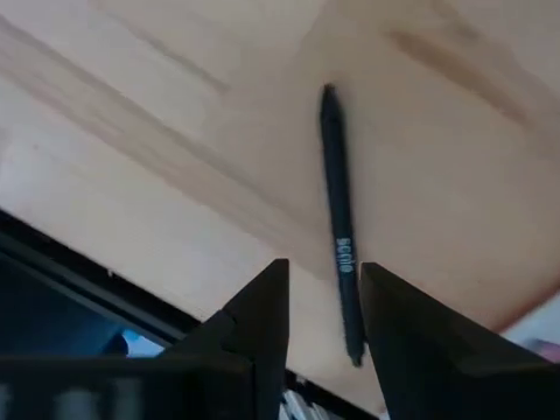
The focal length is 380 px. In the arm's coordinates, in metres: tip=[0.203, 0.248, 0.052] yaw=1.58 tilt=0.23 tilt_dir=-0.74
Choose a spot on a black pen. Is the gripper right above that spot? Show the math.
Black pen: at (331, 111)
Spot straight below the gripper: (340, 183)
Error right in the image: about -0.006 m
Error up in the image: about 0.030 m
Image right, in the arm's axes = (cos(yaw), sin(yaw)) = (cos(1.58), sin(1.58)) = (-0.009, 1.000)
Image up, in the arm's axes = (-sin(yaw), cos(yaw)) = (-1.000, -0.009)
Move = error right * image right + error up * image up = -0.006 * (-0.009, 1.000) + 0.030 * (-1.000, -0.009) = (-0.030, -0.006) m
New position = tip + move = (0.203, 0.248) + (-0.030, -0.006) = (0.173, 0.242) m
Length of the move = sqrt((-0.030)^2 + (-0.006)^2) = 0.031 m
Lined up (within 0.02 m)? 0.031 >= 0.02, so no
